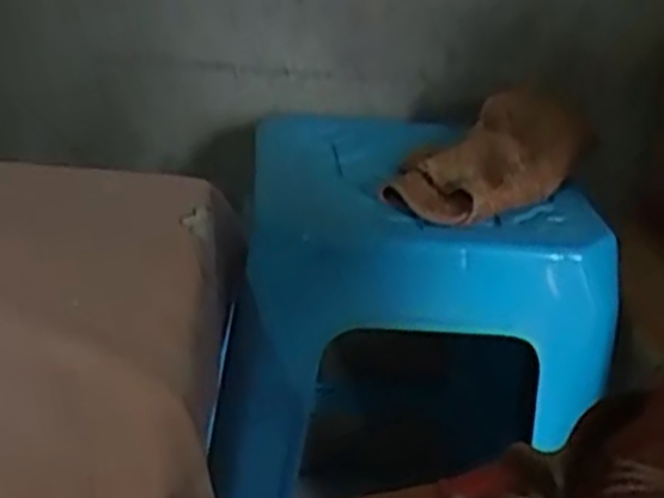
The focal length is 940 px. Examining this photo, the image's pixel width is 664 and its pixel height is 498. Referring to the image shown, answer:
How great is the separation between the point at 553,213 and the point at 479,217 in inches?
2.95

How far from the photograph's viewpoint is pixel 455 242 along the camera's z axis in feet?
2.253

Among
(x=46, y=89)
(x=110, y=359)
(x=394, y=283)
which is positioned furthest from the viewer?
(x=46, y=89)

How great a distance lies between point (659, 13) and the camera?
0.895 m

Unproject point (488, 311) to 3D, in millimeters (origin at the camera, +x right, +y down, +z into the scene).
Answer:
(117, 47, 709)

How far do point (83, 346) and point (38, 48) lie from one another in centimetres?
39.6

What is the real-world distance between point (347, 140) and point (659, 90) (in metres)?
0.301

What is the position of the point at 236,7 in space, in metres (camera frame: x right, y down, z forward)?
(-0.089, -0.225, 0.876)

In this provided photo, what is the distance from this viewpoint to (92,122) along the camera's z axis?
39.27 inches

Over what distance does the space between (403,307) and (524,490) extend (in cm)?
36.0

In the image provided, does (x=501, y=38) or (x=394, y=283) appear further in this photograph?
(x=501, y=38)

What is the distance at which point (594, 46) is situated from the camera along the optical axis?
953 millimetres

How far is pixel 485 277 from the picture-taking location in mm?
696

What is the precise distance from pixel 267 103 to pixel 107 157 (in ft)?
0.701

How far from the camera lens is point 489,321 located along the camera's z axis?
28.06 inches

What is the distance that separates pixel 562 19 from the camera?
3.090 ft

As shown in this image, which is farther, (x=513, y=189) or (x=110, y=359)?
(x=513, y=189)

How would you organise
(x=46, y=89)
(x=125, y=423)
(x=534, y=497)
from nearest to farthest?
1. (x=534, y=497)
2. (x=125, y=423)
3. (x=46, y=89)

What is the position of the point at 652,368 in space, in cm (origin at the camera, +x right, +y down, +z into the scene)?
(26.8, 9.9, 79.3)

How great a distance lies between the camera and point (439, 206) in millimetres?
722

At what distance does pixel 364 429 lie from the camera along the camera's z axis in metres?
1.144

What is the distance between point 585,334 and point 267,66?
17.02 inches

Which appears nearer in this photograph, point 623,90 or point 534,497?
point 534,497
